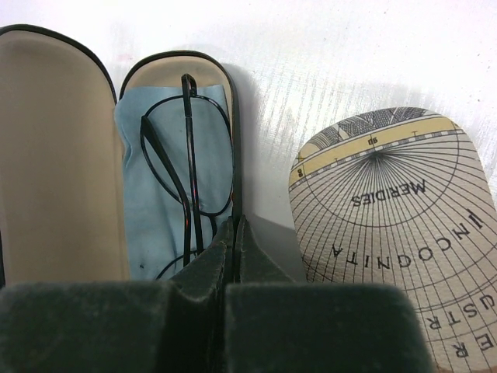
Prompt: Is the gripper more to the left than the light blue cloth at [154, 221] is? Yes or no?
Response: no

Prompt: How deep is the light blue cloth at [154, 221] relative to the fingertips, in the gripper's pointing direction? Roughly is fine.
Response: 0.01m

